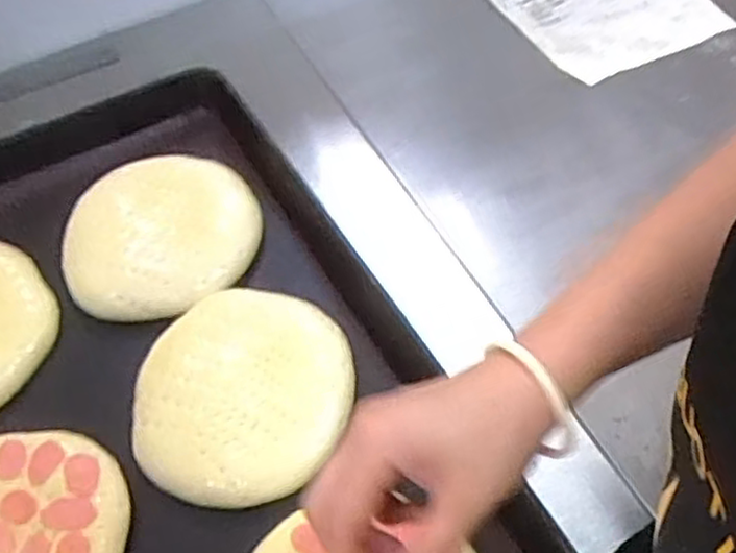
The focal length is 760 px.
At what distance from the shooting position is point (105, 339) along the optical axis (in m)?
0.598

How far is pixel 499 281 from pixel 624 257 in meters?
0.242

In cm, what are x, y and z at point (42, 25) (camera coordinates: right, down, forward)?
(-35.6, -27.4, 91.7)

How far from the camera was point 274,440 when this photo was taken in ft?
1.646

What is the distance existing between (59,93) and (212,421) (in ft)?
1.422

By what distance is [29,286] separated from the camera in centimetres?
60.0

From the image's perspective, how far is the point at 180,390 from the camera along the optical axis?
0.525 meters

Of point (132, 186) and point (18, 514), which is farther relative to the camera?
point (132, 186)

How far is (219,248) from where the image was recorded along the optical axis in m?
0.602

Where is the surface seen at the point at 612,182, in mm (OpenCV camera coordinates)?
(205, -79, 629)

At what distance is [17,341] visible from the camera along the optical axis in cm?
57.2

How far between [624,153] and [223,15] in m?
0.422

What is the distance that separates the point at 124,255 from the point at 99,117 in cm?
14.4

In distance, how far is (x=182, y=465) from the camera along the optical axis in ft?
1.622

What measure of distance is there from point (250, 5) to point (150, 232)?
315 mm

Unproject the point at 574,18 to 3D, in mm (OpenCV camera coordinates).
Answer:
(211, -260, 780)

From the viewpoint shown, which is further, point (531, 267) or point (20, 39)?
point (20, 39)

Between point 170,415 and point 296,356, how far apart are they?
0.091 m

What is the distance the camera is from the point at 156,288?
1.912 feet

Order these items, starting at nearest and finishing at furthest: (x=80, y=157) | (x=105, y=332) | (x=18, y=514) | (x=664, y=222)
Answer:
(x=664, y=222) < (x=18, y=514) < (x=105, y=332) < (x=80, y=157)

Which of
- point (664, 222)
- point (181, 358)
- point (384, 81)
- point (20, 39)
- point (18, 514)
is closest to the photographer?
point (664, 222)

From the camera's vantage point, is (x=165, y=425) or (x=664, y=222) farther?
(x=165, y=425)

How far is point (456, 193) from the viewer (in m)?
0.635
